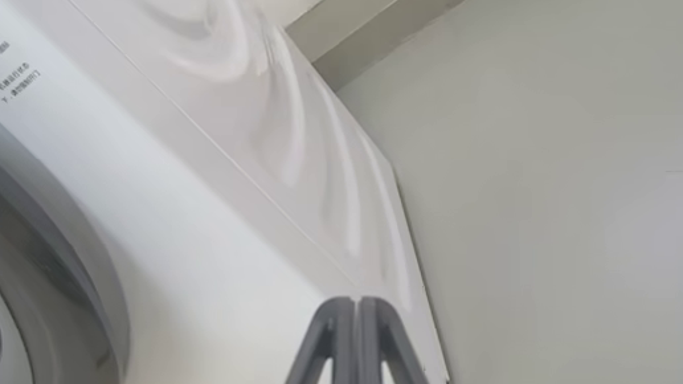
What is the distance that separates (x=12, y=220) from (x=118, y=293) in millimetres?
108

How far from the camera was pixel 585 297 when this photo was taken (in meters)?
0.615

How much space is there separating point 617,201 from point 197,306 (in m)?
0.442

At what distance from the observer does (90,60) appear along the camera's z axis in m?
0.381

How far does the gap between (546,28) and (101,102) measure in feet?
2.530

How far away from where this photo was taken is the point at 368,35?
1240mm

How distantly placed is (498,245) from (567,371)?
19.4 cm

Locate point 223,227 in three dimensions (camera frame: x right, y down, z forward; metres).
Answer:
(-0.081, 0.023, 0.434)

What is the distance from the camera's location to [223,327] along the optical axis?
19.14 inches

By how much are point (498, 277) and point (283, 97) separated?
297 millimetres

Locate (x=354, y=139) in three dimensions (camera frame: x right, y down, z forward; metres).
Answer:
(0.011, -0.067, 0.850)

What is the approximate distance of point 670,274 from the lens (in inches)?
22.69

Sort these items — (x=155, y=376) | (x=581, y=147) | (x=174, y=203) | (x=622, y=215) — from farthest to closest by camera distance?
(x=581, y=147), (x=622, y=215), (x=155, y=376), (x=174, y=203)

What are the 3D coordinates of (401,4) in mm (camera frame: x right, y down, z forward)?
(102, -334, 1213)

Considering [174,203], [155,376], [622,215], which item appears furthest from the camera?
[622,215]

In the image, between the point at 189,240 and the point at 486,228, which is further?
the point at 486,228

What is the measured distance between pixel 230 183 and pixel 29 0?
6.31 inches

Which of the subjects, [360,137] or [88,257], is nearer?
[88,257]

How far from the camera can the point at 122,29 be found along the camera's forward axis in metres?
0.436

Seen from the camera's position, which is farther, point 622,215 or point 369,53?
point 369,53

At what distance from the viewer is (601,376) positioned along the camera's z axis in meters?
0.546

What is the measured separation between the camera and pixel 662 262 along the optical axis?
590 millimetres

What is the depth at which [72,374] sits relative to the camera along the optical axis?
0.438 meters
